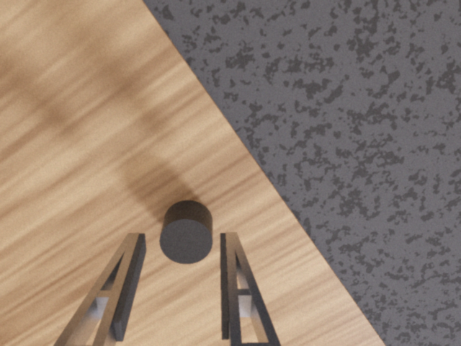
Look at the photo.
<question>How far are you from the cap? Measure from the fingertips. In centimetres, please. Return JSON.</question>
<answer>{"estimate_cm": 0.7}</answer>
